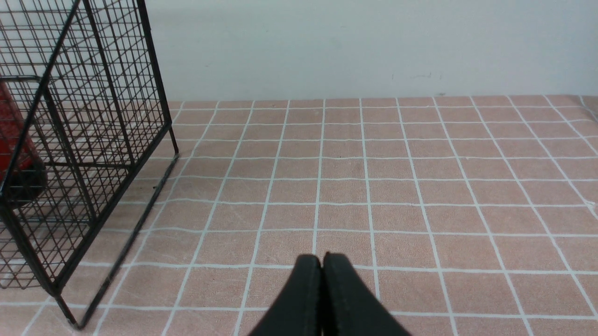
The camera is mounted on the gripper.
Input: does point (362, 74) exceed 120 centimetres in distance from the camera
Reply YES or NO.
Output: NO
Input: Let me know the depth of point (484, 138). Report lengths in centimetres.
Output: 51.6
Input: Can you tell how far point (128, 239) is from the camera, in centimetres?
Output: 38.8
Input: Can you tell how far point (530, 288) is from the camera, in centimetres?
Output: 33.1
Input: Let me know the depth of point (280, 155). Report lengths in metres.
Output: 0.499
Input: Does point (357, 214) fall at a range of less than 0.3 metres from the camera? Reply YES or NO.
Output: NO
